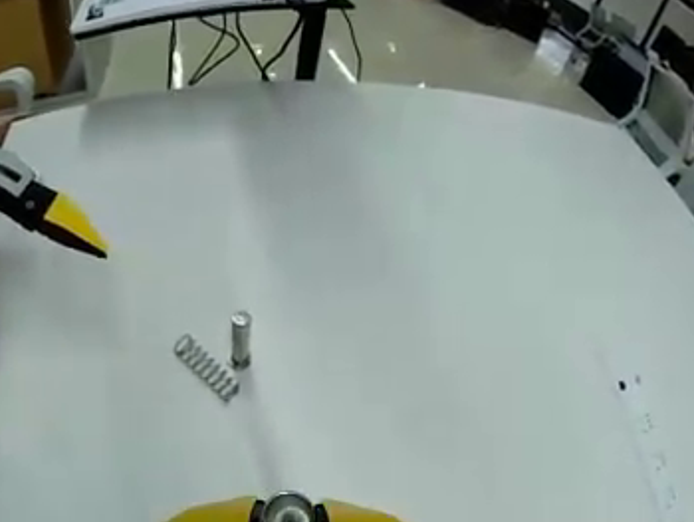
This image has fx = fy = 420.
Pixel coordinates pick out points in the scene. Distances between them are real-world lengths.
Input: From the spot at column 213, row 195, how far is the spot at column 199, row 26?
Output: 278.7 cm.
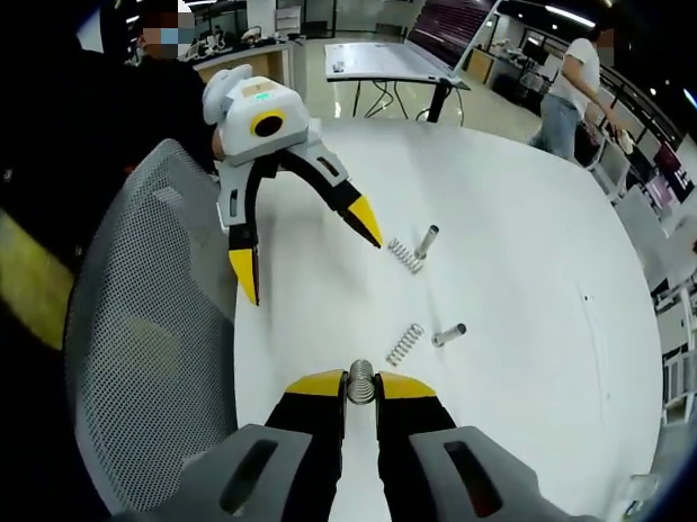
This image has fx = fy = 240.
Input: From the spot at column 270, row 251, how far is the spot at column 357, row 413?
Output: 22.1 cm.
